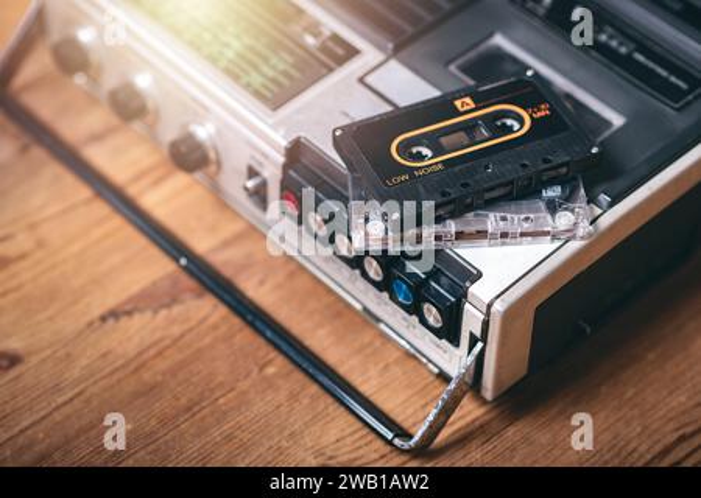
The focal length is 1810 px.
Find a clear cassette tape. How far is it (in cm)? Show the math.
Pixel: (485, 224)
Endpoints: (351, 237), (588, 212)
Apparent span = √((588 − 351)² + (237 − 212)²) = 238 px
Real span ≈ 9.4 cm
Distance from the camera = focal length × real span / apparent span = 1810 × 9.4 / 238 = 71.5 cm
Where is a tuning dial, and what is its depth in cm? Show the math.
Pixel: (193, 150)
Endpoints: (179, 167), (209, 131)
Apparent span = √((209 − 179)² + (167 − 131)²) = 47 px
Real span ≈ 2.0 cm
Distance from the camera = focal length × real span / apparent span = 1810 × 2.0 / 47 = 77.0 cm
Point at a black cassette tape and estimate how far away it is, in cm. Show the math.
Pixel: (468, 148)
Endpoints: (346, 164), (586, 136)
Apparent span = √((586 − 346)² + (164 − 136)²) = 242 px
Real span ≈ 9.7 cm
Distance from the camera = focal length × real span / apparent span = 1810 × 9.7 / 242 = 72.5 cm
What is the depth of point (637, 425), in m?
0.748
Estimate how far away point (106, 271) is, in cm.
80.6
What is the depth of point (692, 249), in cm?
80.3
